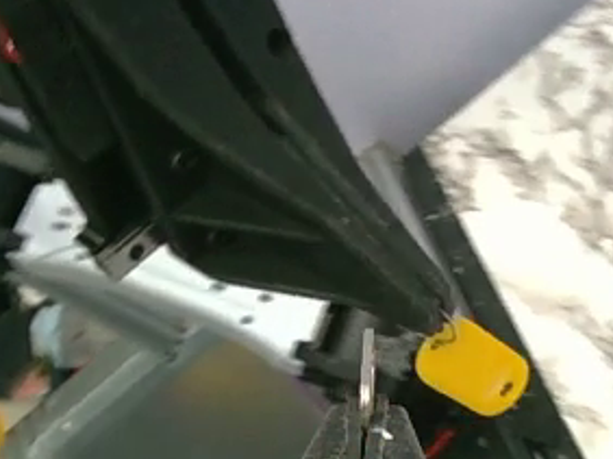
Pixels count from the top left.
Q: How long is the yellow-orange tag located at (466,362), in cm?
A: It's 3.2 cm long.
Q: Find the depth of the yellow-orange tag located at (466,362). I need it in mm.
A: 238 mm or so.
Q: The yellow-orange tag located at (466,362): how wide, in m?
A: 0.021 m
